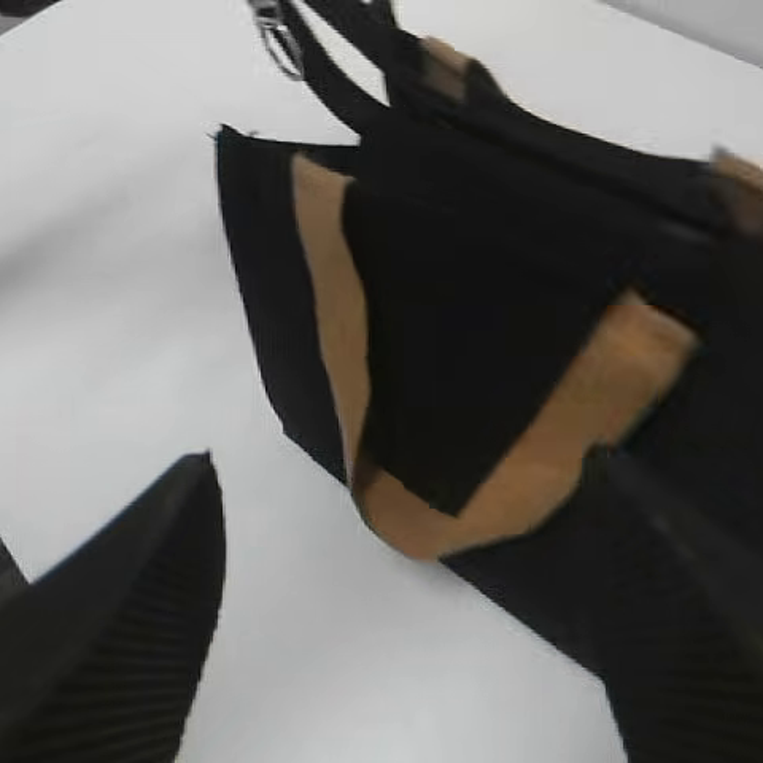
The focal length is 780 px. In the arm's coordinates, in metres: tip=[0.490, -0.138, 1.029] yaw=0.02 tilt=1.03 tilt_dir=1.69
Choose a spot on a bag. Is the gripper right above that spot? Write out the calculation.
Bag: at (490, 293)
Where the gripper would land: (486, 744)
Error right in the picture ≈ 0.018 m
Error up in the picture ≈ 0.116 m
Picture right, in the arm's axes = (cos(yaw), sin(yaw)) = (cos(0.02), sin(0.02)) = (1.000, 0.020)
Picture up, in the arm's axes = (-sin(yaw), cos(yaw)) = (-0.020, 1.000)
Move = error right × picture right + error up × picture up = 0.018 × (1.000, 0.020) + 0.116 × (-0.020, 1.000) = (0.016, 0.116) m
Goal = tip + move = (0.490, -0.138) + (0.016, 0.116) = (0.506, -0.022) m
Distance to move = √(0.016² + 0.116²) = 0.117 m
Lined up (within 0.02 m)? 0.117 ≥ 0.02, so no
